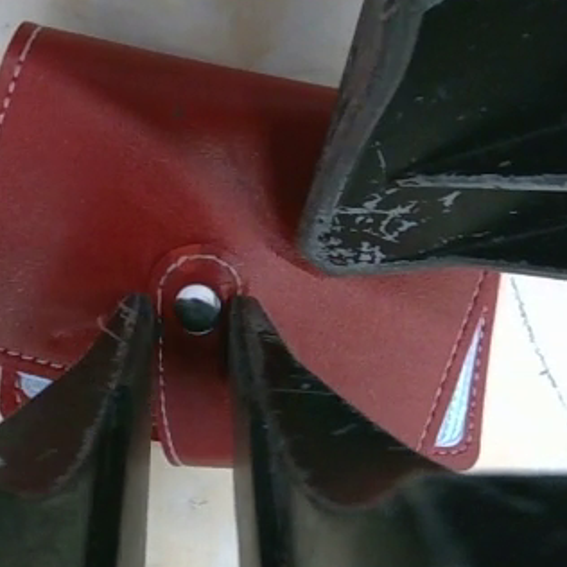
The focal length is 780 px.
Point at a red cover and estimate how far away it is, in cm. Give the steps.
Location: (144, 155)
Edges: (183, 461), (266, 76)
Apparent size = √((266 - 183)² + (461 - 76)²) = 394 px
Real size ≈ 7.8 cm
Distance from the camera = focal length × real size / apparent size = 780 × 7.8 / 394 = 15.4 cm
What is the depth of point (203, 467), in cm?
15.7
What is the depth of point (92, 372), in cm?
10.6
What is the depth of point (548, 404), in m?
0.174
